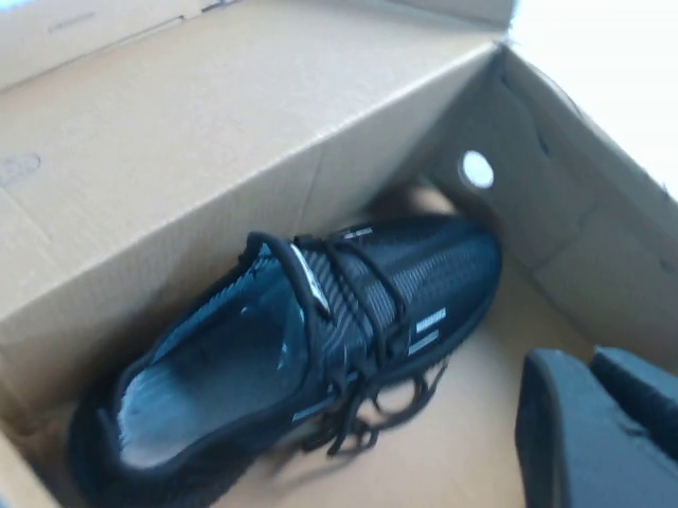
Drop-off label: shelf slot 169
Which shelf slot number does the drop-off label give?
Slot 169
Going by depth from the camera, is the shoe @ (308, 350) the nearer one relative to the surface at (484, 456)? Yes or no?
yes
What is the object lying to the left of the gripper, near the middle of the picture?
A lace-up shoe
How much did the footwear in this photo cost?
The photo doesn't show the price, so I can't tell.
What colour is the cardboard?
The cardboard is brown.
